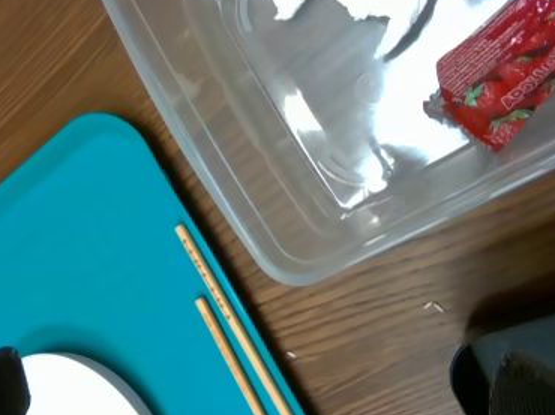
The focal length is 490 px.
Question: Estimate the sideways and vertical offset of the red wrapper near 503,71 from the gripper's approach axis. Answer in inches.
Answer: Move the gripper 4.3 in right and 1.3 in up.

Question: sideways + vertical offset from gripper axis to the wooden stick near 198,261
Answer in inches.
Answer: You'd move 1.6 in left and 4.2 in down.

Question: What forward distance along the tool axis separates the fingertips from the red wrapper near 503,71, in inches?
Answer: 5.9 in ahead.

